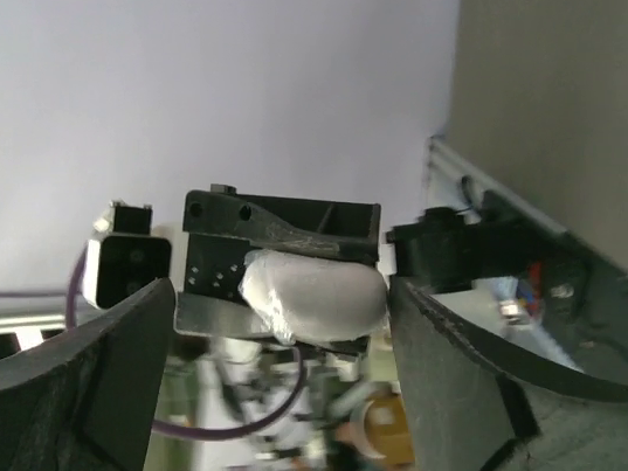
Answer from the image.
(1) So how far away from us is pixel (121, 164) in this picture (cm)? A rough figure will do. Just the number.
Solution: 72
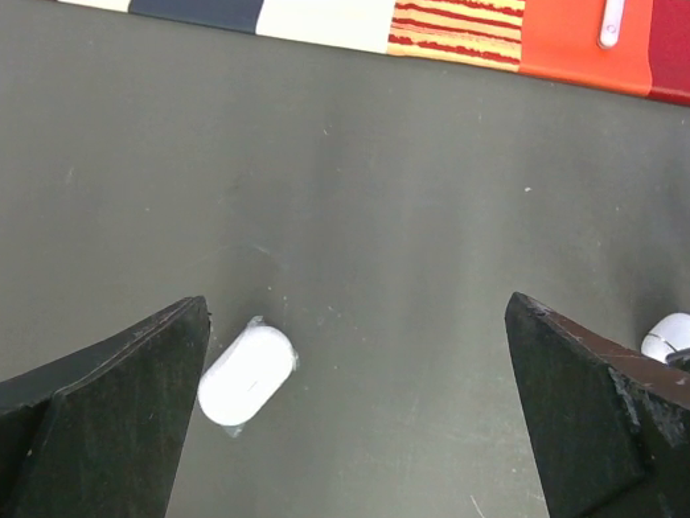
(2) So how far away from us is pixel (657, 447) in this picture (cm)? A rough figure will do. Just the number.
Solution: 7
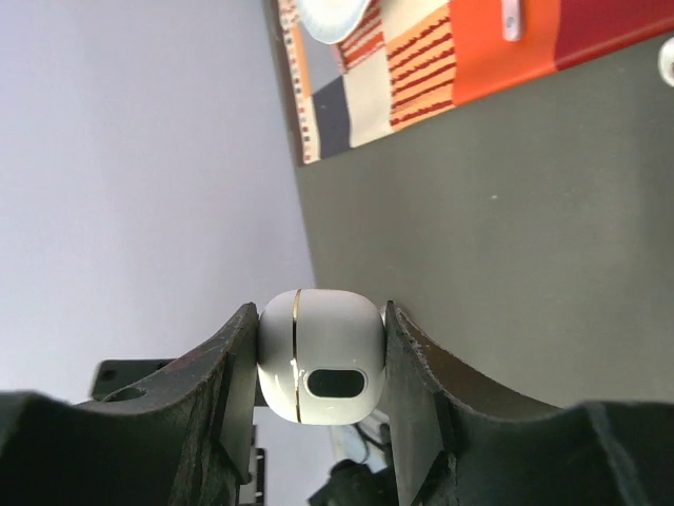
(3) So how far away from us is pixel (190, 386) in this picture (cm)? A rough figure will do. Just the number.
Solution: 8
